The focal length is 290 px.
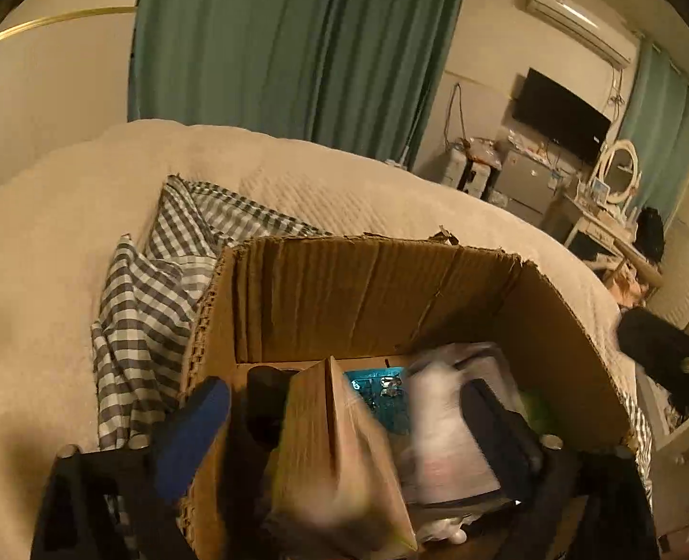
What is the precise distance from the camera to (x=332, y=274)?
23.3cm

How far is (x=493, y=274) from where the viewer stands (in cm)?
26.8

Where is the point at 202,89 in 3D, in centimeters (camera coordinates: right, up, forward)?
(-68.0, 93.4, 108.5)

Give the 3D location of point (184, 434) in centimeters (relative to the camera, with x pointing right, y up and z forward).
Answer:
(-4.8, -4.5, 6.9)

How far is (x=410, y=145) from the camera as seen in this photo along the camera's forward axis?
7.212ft

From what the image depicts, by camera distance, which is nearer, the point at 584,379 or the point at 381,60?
the point at 584,379

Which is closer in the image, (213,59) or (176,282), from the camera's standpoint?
(176,282)

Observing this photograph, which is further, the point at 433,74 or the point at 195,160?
the point at 433,74

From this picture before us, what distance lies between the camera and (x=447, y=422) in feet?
0.586

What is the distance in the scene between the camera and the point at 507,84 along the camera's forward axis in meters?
1.571

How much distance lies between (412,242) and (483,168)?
1756 mm

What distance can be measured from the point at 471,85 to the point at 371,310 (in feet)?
7.447

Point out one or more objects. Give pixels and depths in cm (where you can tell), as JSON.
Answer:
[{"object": "cardboard box", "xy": [380, 295], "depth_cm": 25.7}, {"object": "tan carton", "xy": [341, 453]}]

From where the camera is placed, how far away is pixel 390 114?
2107 millimetres

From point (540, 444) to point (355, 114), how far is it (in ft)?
8.510

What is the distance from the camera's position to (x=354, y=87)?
206.7cm

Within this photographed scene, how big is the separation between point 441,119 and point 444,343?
2180 millimetres

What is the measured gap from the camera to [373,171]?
0.579 metres
